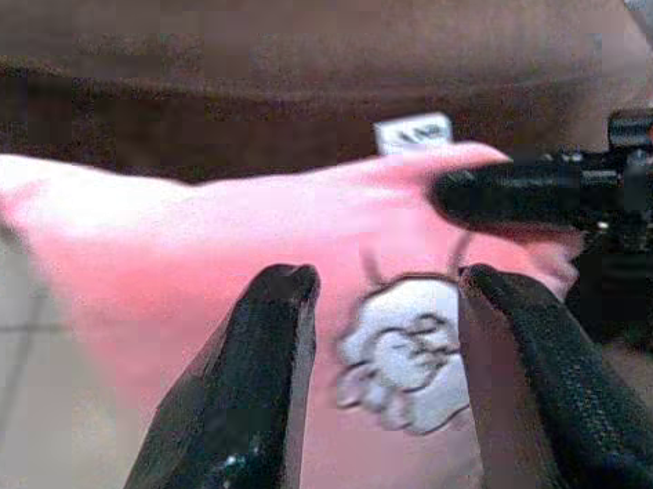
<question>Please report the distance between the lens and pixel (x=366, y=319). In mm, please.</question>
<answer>It's 253 millimetres away.</answer>
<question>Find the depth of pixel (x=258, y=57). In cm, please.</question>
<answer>It's about 30.7 centimetres away.</answer>
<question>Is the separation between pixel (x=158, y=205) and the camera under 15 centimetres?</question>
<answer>no</answer>
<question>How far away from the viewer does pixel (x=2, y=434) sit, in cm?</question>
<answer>I'd estimate 54.9 centimetres.</answer>
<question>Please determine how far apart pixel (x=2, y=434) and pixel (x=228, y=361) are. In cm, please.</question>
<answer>My estimate is 59.1 centimetres.</answer>
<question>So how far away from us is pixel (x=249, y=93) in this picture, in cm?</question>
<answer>That's 31.7 centimetres.</answer>
